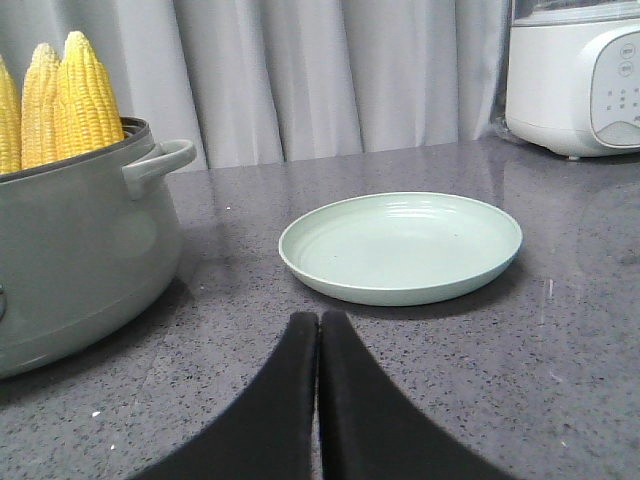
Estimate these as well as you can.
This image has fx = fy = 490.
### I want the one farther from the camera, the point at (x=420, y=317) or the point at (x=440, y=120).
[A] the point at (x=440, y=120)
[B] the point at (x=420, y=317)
[A] the point at (x=440, y=120)

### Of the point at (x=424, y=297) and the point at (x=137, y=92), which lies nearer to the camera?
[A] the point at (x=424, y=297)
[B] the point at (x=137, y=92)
[A] the point at (x=424, y=297)

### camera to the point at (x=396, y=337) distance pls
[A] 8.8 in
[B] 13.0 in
[B] 13.0 in

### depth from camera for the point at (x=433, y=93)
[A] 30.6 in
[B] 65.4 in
[A] 30.6 in

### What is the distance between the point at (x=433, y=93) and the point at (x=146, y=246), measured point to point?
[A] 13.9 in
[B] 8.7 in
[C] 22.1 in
[C] 22.1 in

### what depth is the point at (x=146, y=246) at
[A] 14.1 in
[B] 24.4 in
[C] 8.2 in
[A] 14.1 in

